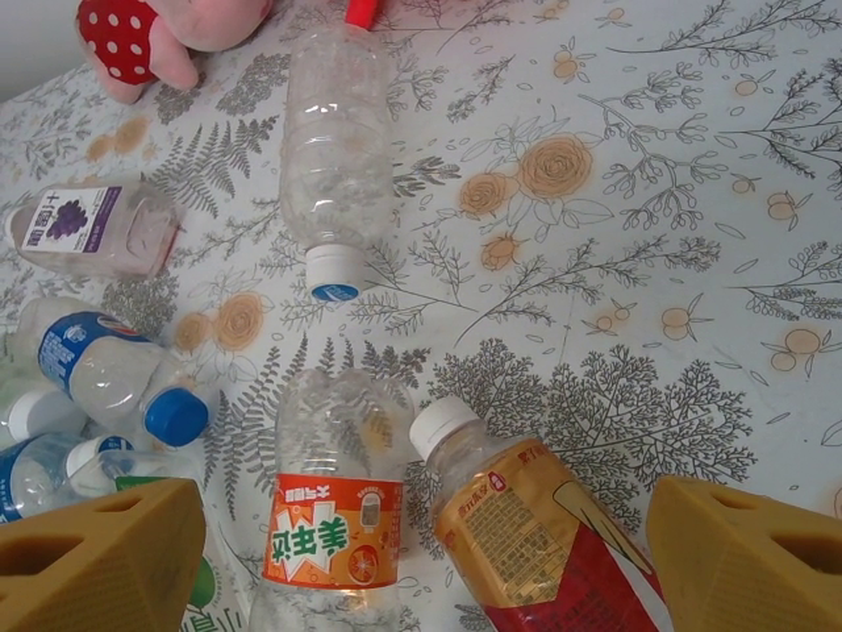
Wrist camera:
How far to the side of the end effector does the blue cap at column 176, row 414 lie, in centimetres? Use a full sentence.
The left/right gap between the gripper fingers and the blue cap at column 176, row 414 measures 13.8 cm left.
